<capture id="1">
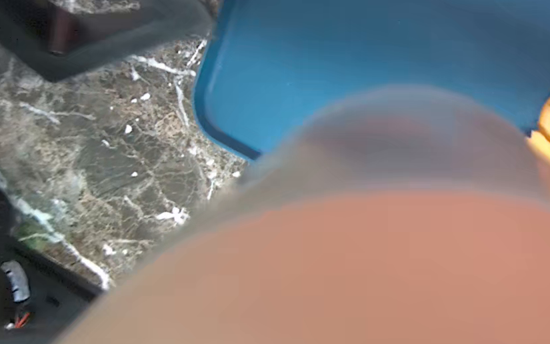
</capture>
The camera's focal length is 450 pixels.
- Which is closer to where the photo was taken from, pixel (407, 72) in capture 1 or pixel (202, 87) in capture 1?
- Pixel (407, 72) in capture 1
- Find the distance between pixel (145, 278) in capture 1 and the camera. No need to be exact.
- Around 75 millimetres
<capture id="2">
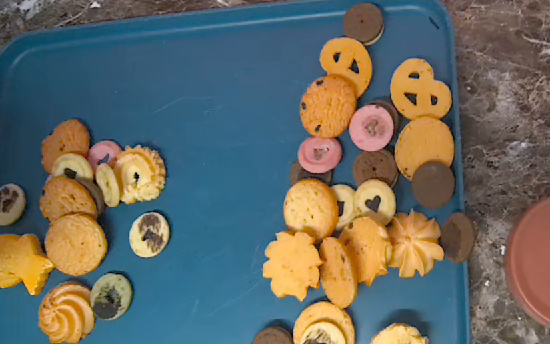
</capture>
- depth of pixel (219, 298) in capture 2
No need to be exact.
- Around 338 millimetres
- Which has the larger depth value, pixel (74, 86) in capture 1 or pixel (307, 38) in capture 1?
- Pixel (74, 86) in capture 1
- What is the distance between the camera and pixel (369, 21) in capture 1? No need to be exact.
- Around 331 millimetres
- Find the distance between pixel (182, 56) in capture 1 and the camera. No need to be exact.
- Around 409 millimetres
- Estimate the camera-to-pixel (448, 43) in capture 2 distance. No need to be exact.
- Around 312 millimetres
